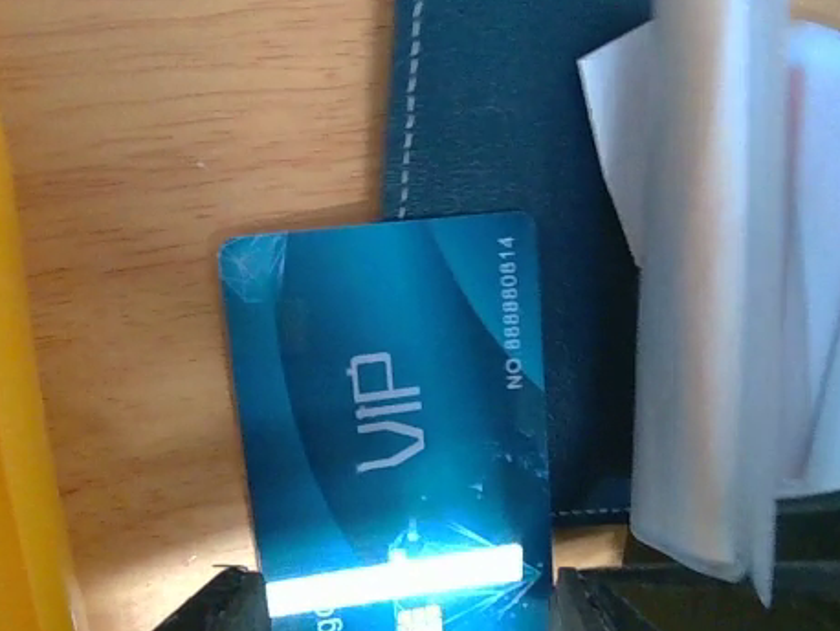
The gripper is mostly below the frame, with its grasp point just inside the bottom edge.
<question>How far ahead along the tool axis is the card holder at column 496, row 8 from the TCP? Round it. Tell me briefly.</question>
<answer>Estimated 3 inches.</answer>
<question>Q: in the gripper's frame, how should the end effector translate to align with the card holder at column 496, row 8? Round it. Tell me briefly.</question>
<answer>I'd say 1 inch to the right and 3 inches up.</answer>
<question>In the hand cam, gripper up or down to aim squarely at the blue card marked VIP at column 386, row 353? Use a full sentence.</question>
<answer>Head up to aim at the blue card marked VIP.</answer>
